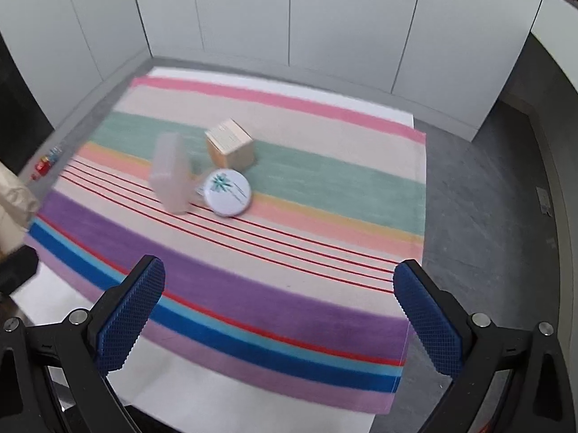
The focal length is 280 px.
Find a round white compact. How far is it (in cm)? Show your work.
Location: (227, 190)
Edges: (203, 192), (251, 192)
Size in pixels = 251 - 203 = 48 px
Actual size ≈ 5.7 cm
Distance = focal length × actual size / size in pixels = 280 × 5.7 / 48 = 33.2 cm
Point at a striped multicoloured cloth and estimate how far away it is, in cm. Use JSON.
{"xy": [277, 299], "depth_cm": 27.2}
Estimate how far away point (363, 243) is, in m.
0.307
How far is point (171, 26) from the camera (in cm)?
120.0
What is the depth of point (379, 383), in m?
0.213
